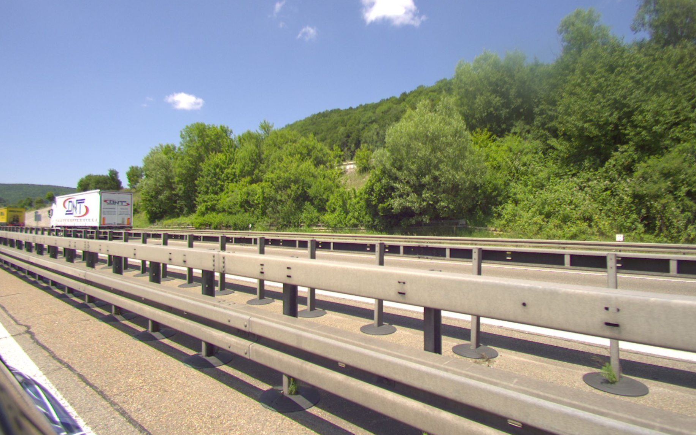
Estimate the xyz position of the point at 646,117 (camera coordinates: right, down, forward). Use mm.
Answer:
(15253, -4961, 19382)

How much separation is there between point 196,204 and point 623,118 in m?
46.0

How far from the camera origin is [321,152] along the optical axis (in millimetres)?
39079

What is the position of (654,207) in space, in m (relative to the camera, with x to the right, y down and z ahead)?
(15.02, -0.48, 18.64)

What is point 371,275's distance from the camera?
35.9ft

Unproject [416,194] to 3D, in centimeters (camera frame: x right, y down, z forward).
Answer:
(463, -154, 2559)

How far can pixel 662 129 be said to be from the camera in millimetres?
18989

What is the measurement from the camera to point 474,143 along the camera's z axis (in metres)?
26.2

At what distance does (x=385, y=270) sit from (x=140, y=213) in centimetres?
2957

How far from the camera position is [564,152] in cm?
2400

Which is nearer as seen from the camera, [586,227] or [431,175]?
[586,227]

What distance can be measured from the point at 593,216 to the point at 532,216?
3189 mm

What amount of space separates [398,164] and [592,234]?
12553 mm

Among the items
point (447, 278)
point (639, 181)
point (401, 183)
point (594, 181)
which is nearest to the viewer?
point (447, 278)

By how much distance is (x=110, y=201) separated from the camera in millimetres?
29740

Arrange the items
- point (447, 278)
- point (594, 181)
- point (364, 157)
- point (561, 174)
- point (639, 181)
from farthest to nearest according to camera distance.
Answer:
1. point (364, 157)
2. point (561, 174)
3. point (594, 181)
4. point (639, 181)
5. point (447, 278)

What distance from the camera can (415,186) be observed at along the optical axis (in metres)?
26.6

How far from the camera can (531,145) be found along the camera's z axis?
27935 mm

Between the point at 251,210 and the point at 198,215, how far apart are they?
937cm

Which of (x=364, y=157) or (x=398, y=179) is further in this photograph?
(x=364, y=157)

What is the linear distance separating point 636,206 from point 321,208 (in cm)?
2155

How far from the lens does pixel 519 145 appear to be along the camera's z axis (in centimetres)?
2728

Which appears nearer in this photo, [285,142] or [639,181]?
[639,181]
